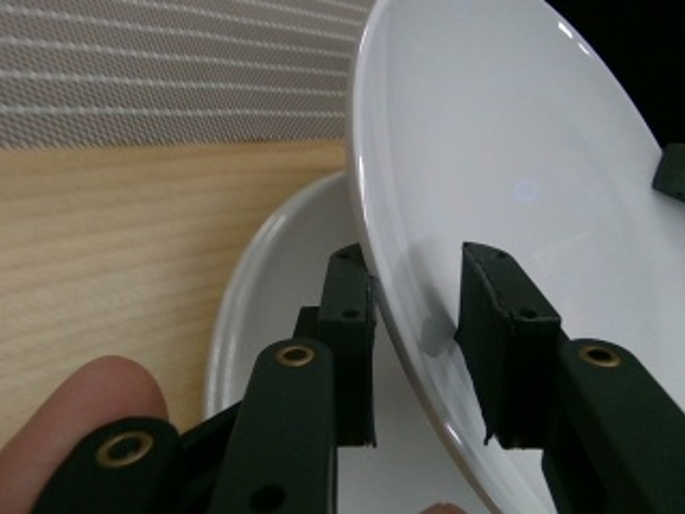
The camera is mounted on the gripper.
Checking: how far is point x=373, y=174 from my camera right now (centimeters)? No need to be exact. Say it as you would aloud.
Ten centimetres
For this image, is the camera closer to point x=65, y=343 or not, when compared with point x=564, y=442? Yes or no?
No
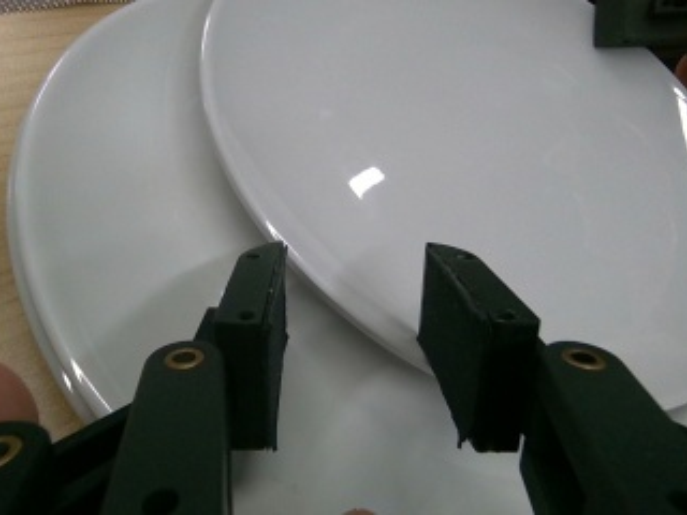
Checking: how far is point x=295, y=297 from my camera right now (centimeters)? No need to be exact. Say it as you would aloud.
Ten centimetres
For this image, is the camera closer to point x=561, y=464 or not, when compared with point x=391, y=486? Yes or no?
Yes
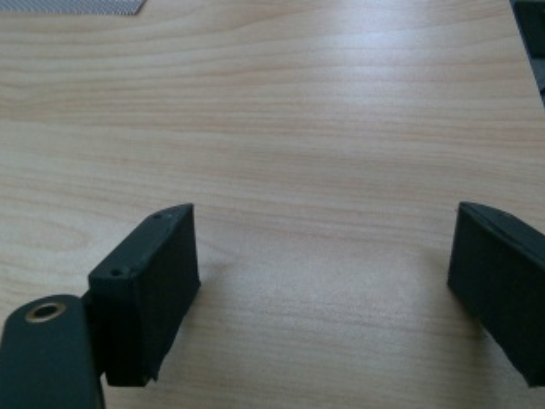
Checking: how far is point x=147, y=159 from my camera right now (centimeters)? No need to be exact. Say it as you would aloud.
Fourteen centimetres
For this image, is the camera closer to point x=499, y=230 or not, when compared with point x=97, y=145? Yes or no?
Yes
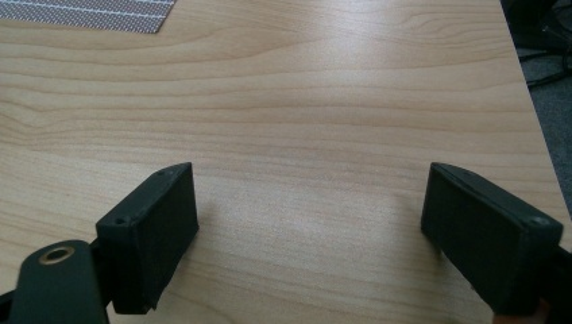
Checking: how far is point x=194, y=29 from my camera right now (centimeters)? No need to be exact. Say it as you would aloud.
Fifteen centimetres
For this image, is the camera closer to point x=92, y=223 or not, when compared with point x=55, y=72? Yes or no?
Yes
